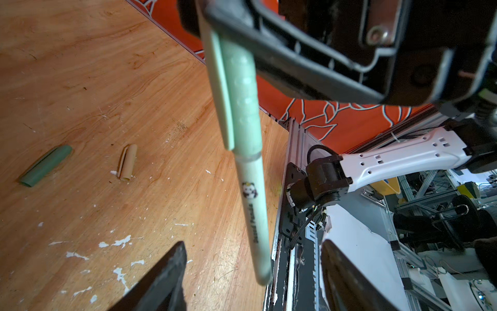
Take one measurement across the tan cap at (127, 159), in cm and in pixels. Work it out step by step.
Physical span ≈ 5.7 cm
Opposite edges: (122, 180), (131, 144)
Span in the image = √((131 - 122)² + (180 - 144)²) = 37 px
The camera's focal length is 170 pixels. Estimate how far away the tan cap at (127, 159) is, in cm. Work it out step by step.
Distance = focal length · physical span / span in the image = 170 · 5.7 / 37 = 26.2 cm
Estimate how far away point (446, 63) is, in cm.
6.5
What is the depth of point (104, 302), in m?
0.20
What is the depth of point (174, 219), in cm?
27.8
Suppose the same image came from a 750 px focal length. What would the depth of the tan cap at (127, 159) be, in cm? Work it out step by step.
Distance = focal length · physical span / span in the image = 750 · 5.7 / 37 = 115.5 cm
